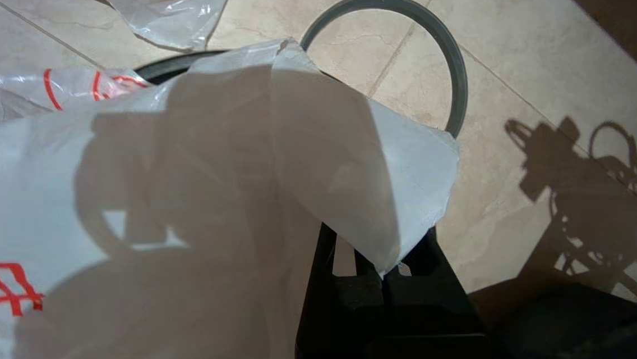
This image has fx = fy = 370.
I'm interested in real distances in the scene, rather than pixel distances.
the point at x=622, y=212–the point at x=517, y=20 distance ... 371 millimeters
depth at the point at x=622, y=212 ... 604 millimeters
measured distance the point at x=572, y=145 to the point at x=604, y=226 ... 154 millimeters
the point at x=414, y=50 observed depth ... 509 millimeters
the point at x=192, y=31 depth from viewpoint ... 432 millimeters
the point at x=572, y=145 range from camera ... 574 millimeters
